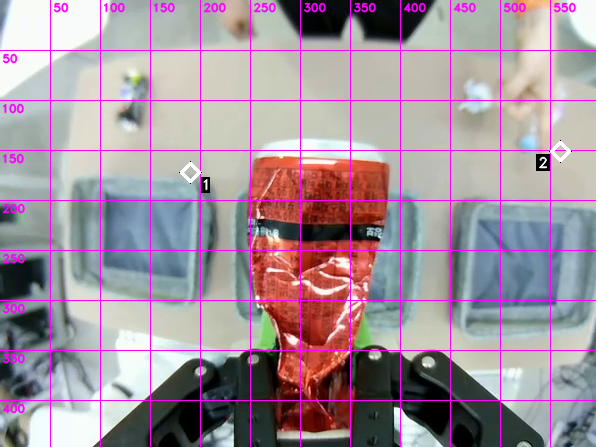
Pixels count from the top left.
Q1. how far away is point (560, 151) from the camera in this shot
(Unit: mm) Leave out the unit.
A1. 505

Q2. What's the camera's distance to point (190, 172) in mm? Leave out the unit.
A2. 612

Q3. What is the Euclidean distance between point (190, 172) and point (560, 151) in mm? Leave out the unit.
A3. 718

